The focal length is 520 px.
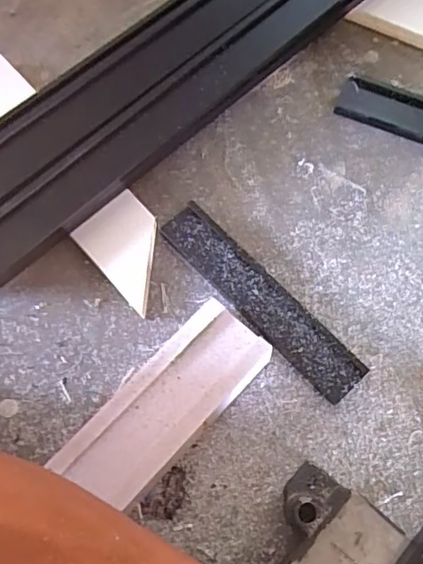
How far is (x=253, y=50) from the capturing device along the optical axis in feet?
1.90

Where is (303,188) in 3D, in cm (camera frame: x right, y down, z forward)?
(10.1, -9.7, 57.1)

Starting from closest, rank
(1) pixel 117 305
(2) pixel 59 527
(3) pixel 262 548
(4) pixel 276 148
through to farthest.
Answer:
1. (2) pixel 59 527
2. (3) pixel 262 548
3. (1) pixel 117 305
4. (4) pixel 276 148

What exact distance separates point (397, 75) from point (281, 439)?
0.43 meters

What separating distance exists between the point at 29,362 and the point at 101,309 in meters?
0.08

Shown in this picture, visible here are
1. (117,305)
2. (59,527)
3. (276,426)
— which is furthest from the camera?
(117,305)

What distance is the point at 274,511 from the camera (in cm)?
44.5

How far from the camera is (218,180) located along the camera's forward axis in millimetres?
578

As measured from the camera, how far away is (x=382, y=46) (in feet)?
2.05

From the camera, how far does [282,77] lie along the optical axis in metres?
0.62

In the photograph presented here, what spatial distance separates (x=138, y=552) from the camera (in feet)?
0.92

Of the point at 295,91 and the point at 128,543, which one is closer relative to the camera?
the point at 128,543

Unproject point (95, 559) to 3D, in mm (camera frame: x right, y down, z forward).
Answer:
(-60, 146, 264)

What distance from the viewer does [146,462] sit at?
1.402 feet

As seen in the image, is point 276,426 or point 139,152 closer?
point 276,426

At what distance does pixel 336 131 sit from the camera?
1.929ft

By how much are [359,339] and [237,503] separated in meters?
0.20

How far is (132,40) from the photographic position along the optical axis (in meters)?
0.57

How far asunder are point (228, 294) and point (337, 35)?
332 mm

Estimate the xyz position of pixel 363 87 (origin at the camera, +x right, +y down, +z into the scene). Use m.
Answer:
(0.172, -0.212, 0.595)

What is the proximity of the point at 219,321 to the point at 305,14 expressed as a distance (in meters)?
0.35

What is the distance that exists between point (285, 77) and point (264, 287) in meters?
0.26
